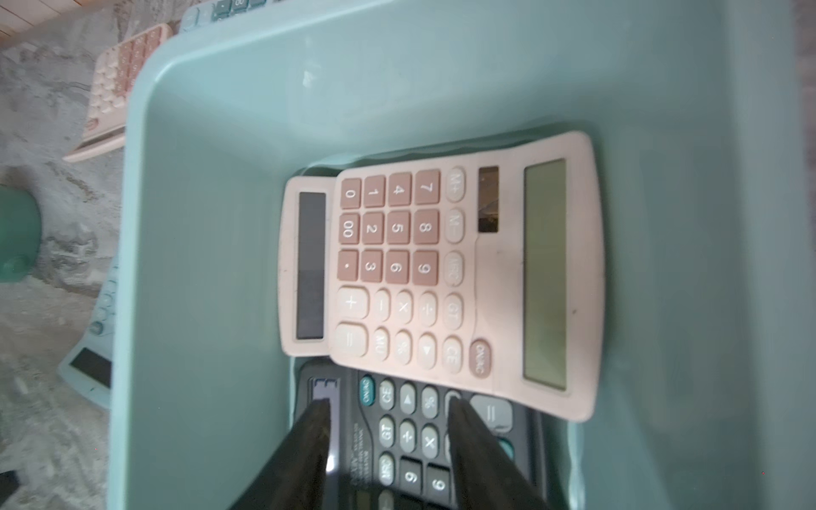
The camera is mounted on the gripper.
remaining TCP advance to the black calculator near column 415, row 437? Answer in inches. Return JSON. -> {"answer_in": 1.9}
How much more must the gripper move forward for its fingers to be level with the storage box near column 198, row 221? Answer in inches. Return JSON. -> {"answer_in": 2.7}
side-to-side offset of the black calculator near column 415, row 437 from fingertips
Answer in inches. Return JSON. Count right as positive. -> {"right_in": 0.6}
